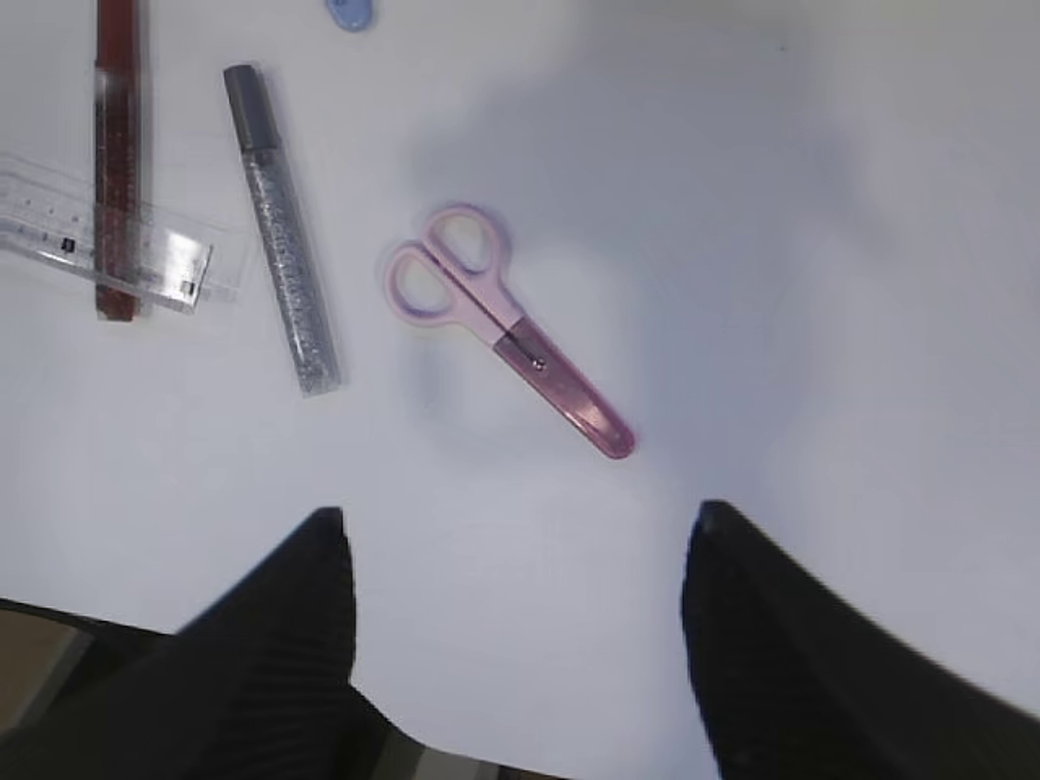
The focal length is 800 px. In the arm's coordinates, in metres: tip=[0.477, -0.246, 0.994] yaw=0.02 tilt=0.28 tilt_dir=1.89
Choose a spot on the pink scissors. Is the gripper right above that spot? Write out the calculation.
Pink scissors: pixel (506, 329)
Going straight down, the gripper lands at: (548, 343)
Offset right in the picture ≈ -0.017 m
Offset up in the picture ≈ 0.006 m
Picture right, in the arm's axes = (cos(yaw), sin(yaw)) = (cos(0.02), sin(0.02)) = (1.000, 0.020)
Picture up, in the arm's axes = (-sin(yaw), cos(yaw)) = (-0.020, 1.000)
Move = offset right × picture right + offset up × picture up = -0.017 × (1.000, 0.020) + 0.006 × (-0.020, 1.000) = (-0.017, 0.006) m
Goal = tip + move = (0.477, -0.246) + (-0.017, 0.006) = (0.460, -0.240) m
Length of the move = √((-0.017)² + 0.006²) = 0.018 m
Lined up (within 0.02 m)? 0.018 < 0.02, so yes
